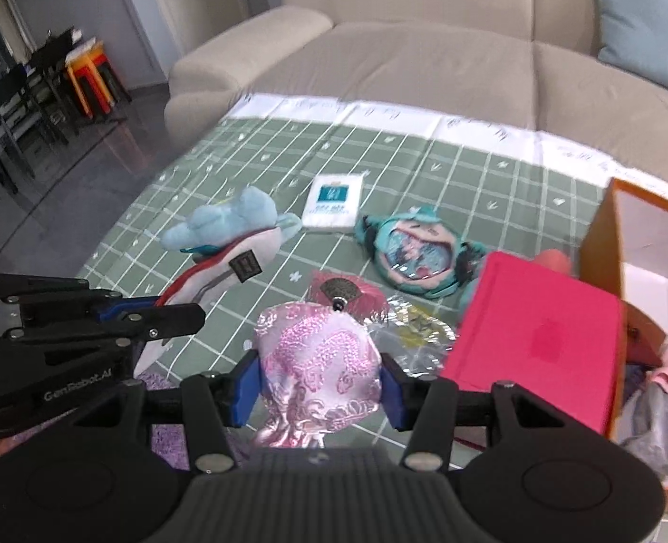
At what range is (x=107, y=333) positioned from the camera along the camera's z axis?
4.67 inches

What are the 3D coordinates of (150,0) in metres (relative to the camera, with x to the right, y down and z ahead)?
(-1.193, -1.820, 1.615)

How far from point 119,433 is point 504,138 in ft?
2.006

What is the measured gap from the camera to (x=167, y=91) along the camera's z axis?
2.114 meters

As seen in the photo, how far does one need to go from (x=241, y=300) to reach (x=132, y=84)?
2.758 m

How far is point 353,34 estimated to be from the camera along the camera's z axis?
3.066 ft

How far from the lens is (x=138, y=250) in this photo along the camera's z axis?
49.2 centimetres

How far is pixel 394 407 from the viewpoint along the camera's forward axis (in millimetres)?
111

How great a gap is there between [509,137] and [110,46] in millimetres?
2827

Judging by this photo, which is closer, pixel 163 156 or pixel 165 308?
pixel 165 308

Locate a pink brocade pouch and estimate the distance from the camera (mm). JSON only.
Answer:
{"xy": [320, 364], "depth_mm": 132}

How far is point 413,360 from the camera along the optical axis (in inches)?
12.87

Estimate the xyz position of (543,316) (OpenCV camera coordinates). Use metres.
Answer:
(0.141, 0.030, 0.208)

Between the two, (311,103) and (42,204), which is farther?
(42,204)

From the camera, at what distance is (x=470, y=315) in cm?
22.1

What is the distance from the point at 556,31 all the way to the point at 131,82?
2766 millimetres

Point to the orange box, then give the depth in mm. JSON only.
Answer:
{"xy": [611, 240], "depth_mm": 247}

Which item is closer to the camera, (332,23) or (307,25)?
(307,25)

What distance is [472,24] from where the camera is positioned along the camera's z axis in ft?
2.938
